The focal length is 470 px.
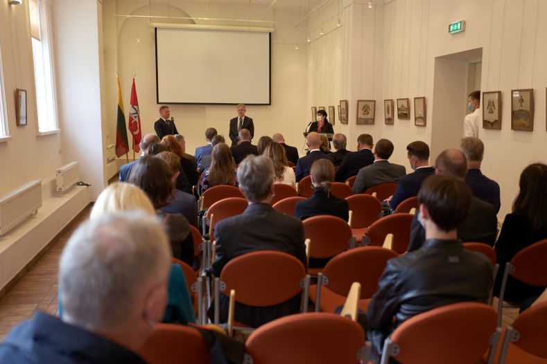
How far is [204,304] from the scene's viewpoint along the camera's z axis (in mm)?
3198

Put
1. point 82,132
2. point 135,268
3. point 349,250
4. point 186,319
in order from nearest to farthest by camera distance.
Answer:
point 135,268 < point 186,319 < point 349,250 < point 82,132

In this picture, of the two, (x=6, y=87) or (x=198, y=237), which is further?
(x=6, y=87)

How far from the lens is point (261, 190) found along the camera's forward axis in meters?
2.94

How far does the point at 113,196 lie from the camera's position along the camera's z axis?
1.83 meters

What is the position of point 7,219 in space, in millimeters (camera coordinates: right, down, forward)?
(-2816, 395, 5088)

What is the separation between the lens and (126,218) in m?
0.95

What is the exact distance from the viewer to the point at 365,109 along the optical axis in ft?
35.1

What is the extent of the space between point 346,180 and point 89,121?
5.18 m

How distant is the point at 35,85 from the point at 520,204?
726cm

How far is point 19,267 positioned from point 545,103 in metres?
6.46

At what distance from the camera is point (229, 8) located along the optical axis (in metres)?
15.0

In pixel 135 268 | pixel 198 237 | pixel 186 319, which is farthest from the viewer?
pixel 198 237

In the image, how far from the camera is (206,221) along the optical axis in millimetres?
4649

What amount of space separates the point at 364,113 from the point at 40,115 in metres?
6.58

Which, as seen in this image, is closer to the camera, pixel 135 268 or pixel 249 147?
pixel 135 268

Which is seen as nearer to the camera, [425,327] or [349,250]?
[425,327]

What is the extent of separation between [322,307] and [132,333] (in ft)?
7.33

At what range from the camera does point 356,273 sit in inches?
110

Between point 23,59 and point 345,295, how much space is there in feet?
19.6

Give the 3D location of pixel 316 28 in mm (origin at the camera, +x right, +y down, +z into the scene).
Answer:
(1338, -4781, 14658)

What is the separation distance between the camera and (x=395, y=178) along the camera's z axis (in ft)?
18.3

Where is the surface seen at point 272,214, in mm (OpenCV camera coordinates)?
(-7, 200, 2869)
